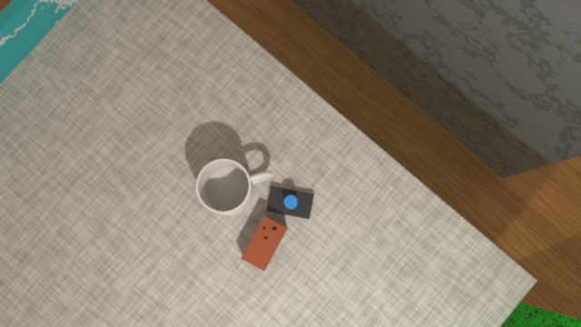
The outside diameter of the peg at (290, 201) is 0.021 m.
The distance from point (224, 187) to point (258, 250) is 0.128 m.
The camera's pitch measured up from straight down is 7 deg.
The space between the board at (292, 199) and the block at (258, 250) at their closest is 0.009 m.
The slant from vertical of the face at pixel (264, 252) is 90 deg.
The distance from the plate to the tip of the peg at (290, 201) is 0.033 m.
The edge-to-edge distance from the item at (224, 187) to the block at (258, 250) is 0.032 m.
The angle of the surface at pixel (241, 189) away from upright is 90 deg.
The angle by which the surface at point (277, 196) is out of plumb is 90 deg.
